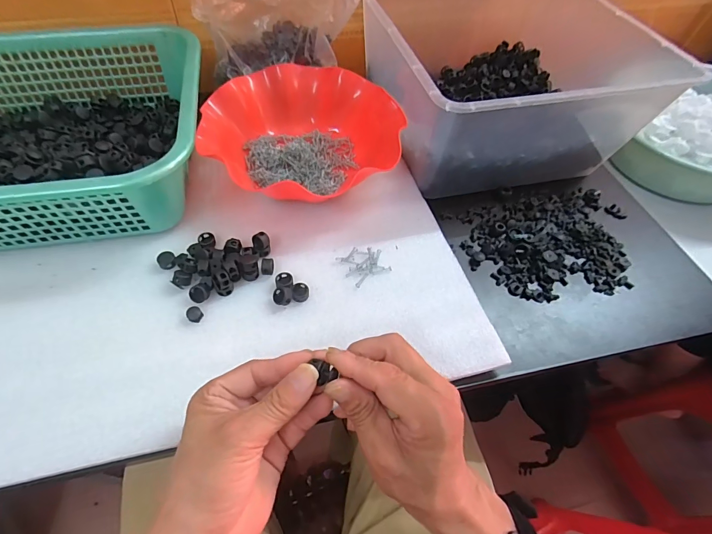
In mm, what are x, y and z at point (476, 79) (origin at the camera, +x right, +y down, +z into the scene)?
(182, -288, 581)

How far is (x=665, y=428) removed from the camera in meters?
1.133

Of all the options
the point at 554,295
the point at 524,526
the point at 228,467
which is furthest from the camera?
the point at 554,295

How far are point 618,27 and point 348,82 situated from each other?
330 mm

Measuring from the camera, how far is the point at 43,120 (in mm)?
439

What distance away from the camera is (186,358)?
0.316 metres

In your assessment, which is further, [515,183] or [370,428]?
[515,183]

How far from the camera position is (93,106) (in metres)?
0.465

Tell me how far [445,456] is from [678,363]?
0.898 m

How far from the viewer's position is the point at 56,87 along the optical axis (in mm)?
467

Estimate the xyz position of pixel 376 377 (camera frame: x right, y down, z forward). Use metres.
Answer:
(0.012, 0.069, 0.235)

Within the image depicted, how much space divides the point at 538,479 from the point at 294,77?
1.067 metres

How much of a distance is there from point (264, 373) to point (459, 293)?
0.210 metres

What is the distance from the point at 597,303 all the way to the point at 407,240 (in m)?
0.203

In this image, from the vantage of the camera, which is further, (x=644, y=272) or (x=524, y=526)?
(x=644, y=272)

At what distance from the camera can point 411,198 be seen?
45.1 centimetres

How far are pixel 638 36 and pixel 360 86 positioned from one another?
323mm

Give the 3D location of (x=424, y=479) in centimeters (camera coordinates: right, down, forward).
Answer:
(4.0, 12.8, 23.0)

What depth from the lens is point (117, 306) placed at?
0.335 meters

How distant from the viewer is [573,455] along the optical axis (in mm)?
951

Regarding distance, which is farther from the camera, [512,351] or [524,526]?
[512,351]

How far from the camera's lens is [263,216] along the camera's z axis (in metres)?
0.409

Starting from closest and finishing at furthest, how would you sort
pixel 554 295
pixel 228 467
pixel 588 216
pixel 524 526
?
pixel 228 467 < pixel 524 526 < pixel 554 295 < pixel 588 216
